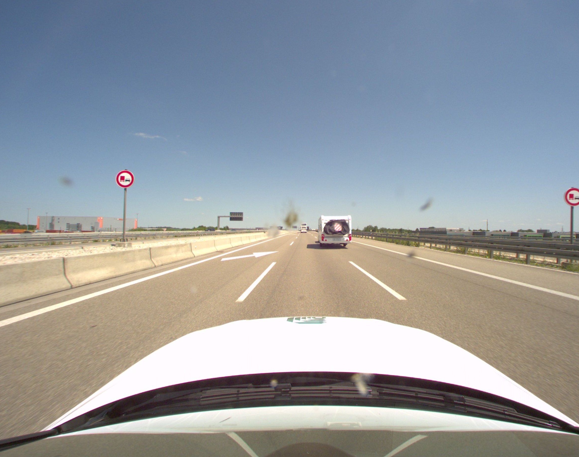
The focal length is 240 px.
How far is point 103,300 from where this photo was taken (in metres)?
5.44

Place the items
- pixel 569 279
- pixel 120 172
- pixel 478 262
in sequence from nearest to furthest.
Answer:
1. pixel 569 279
2. pixel 478 262
3. pixel 120 172

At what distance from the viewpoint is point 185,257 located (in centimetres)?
1284

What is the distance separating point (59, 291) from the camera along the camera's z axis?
638 centimetres

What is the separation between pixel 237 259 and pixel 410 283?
8457 millimetres

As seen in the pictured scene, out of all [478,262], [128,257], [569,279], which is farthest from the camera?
[478,262]

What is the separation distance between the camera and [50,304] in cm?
531

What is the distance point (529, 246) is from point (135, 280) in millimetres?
15344

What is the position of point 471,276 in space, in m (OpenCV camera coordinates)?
(5.60, 1.46, 7.04)

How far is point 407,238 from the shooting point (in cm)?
2143

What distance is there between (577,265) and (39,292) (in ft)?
56.2

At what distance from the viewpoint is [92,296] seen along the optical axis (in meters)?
5.89

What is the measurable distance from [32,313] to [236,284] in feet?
12.7

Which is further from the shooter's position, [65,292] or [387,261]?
[387,261]

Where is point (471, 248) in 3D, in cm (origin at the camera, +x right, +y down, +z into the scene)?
(1184, 130, 1492)

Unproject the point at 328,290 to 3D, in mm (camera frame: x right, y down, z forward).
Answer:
(981, 1507, 5857)

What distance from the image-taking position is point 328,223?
645 inches

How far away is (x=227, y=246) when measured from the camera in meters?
19.6

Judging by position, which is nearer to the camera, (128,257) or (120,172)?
(128,257)

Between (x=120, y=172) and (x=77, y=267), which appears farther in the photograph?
(x=120, y=172)

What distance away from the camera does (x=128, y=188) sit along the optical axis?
10.8m

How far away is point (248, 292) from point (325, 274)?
9.83 feet

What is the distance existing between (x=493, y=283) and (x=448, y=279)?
105 cm
